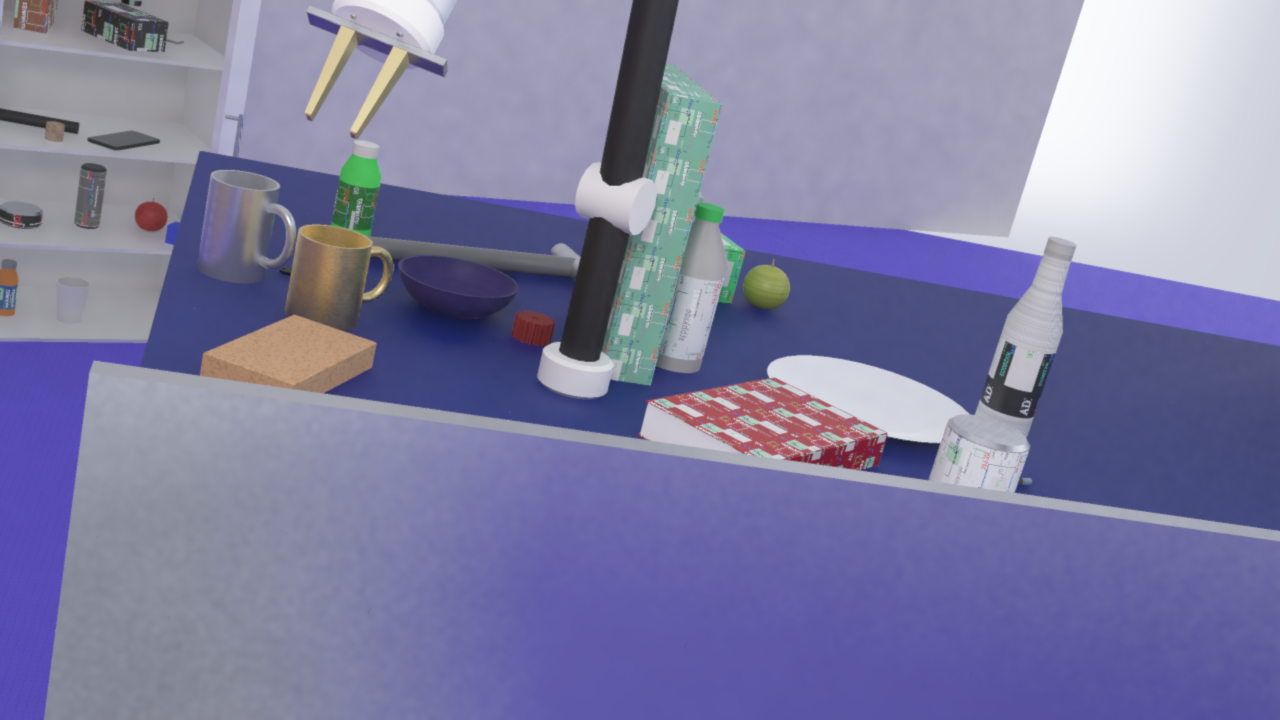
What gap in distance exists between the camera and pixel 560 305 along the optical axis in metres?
1.79

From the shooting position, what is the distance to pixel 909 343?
1.99m

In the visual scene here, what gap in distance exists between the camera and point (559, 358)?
1.50 meters

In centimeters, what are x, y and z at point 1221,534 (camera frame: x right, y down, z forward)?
(42.3, 12.7, 112.8)

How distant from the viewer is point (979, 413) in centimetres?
168.2

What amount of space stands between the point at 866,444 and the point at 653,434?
8.40 inches

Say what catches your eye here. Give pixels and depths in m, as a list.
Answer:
- bottle (358, 189): 1.809 m
- hammer (499, 260): 1.842 m

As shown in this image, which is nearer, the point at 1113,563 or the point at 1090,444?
the point at 1113,563

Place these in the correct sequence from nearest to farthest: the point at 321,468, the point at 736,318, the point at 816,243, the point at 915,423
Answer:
1. the point at 321,468
2. the point at 915,423
3. the point at 736,318
4. the point at 816,243

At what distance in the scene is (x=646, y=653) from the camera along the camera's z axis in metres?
1.07

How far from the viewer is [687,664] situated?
1.08 m

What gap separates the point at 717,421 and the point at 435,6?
0.54 metres

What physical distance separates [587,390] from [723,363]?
0.26 metres

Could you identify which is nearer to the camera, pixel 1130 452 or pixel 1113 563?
pixel 1113 563

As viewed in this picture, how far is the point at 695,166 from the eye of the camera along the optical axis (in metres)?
1.52

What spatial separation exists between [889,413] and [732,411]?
0.28m

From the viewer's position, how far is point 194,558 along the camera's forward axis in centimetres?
97.6

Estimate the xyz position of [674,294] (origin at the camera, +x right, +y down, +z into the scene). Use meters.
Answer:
(0.036, -0.069, 1.638)
